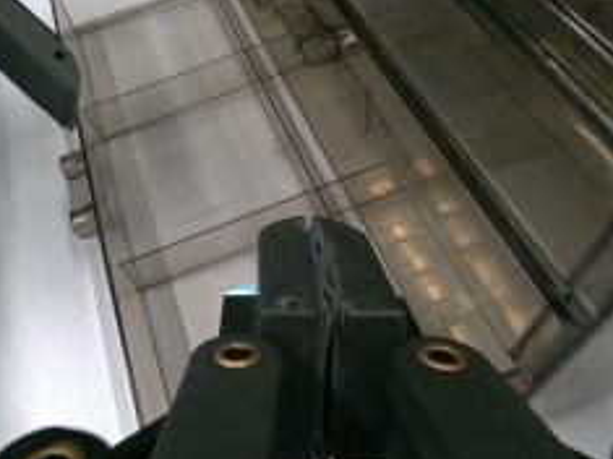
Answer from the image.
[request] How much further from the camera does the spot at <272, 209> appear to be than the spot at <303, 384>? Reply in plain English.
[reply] It's 12.2 centimeters deeper.
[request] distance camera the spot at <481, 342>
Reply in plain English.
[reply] Looks like 16.6 centimeters.
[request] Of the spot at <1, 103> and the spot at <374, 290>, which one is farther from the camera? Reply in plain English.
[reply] The spot at <1, 103>, it's more distant.
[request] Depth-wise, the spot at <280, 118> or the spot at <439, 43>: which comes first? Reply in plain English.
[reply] The spot at <439, 43> is the nearer one.
